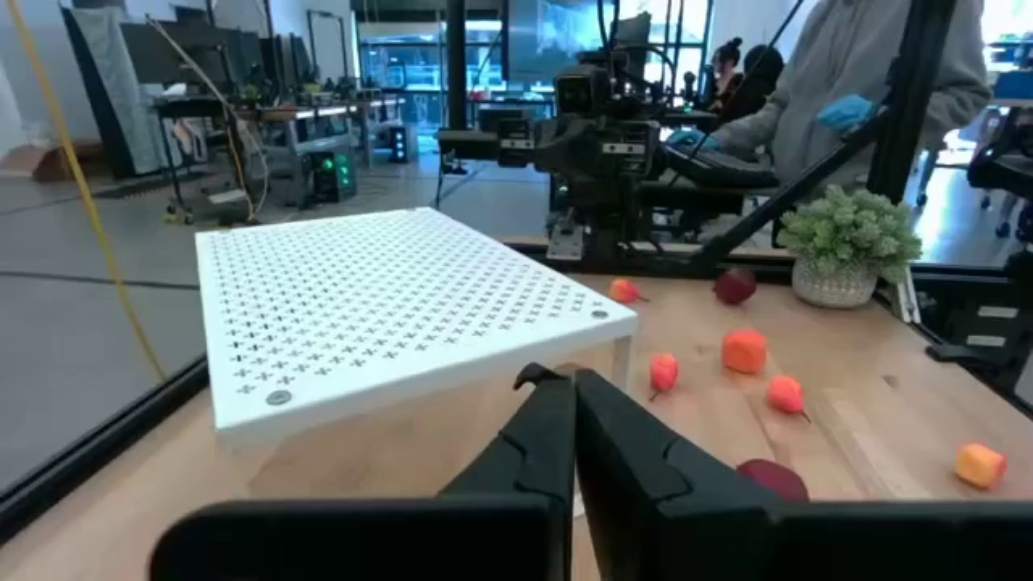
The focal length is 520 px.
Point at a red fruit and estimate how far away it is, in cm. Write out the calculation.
Position in the image: (736, 283)
Opposite edges: (717, 298), (752, 275)
Size in the image = √((752 - 717)² + (298 - 275)²) = 42 px
True size ≈ 5.2 cm
Depth = focal length × true size / size in the image = 520 × 5.2 / 42 = 64.4 cm
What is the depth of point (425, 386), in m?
0.240
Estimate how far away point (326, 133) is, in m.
5.230
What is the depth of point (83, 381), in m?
2.055
